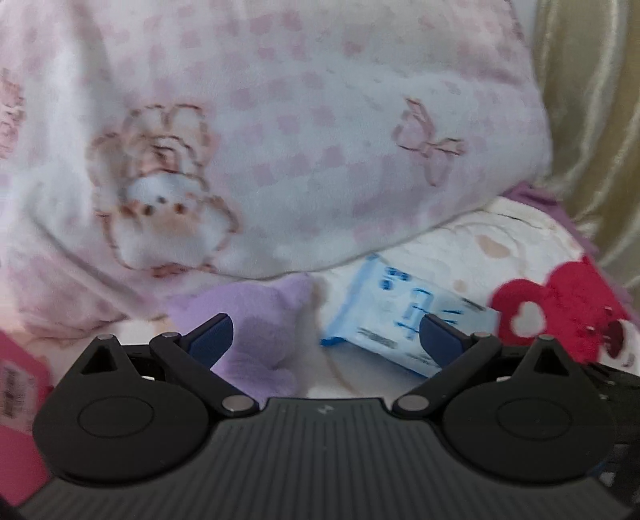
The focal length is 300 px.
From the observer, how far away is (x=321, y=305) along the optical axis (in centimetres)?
22.1

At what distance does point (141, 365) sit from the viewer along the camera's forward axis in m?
0.078

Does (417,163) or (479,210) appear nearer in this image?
(417,163)

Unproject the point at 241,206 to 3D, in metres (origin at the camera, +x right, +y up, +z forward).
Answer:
(-0.056, 0.029, 0.200)

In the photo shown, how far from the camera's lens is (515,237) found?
272 millimetres

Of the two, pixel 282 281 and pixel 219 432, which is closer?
pixel 219 432

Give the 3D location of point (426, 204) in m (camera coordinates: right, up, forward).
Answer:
(0.092, 0.040, 0.255)

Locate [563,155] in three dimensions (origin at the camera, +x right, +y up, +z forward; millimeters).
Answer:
(552, 216, 497)

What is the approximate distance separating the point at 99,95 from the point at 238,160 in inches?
4.64

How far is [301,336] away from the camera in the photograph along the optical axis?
0.667ft

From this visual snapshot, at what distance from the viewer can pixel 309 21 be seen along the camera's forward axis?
0.179 meters

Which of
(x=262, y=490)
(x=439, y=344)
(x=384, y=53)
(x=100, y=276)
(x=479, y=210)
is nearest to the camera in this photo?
(x=262, y=490)

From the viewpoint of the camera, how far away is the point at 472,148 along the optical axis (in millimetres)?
240

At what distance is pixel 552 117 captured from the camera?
0.480 metres

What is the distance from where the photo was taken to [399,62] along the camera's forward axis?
0.684ft

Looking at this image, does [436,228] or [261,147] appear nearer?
[261,147]

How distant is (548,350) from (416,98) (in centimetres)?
21.3

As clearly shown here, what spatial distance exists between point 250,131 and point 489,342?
7.38 inches

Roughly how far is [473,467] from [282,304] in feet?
0.518

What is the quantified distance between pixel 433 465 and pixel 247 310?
0.492 ft

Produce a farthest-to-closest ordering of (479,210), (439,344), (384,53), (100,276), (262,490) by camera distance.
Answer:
(479,210) > (384,53) > (100,276) > (439,344) > (262,490)

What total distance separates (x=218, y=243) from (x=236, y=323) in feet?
0.195

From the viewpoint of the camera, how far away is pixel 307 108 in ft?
0.650
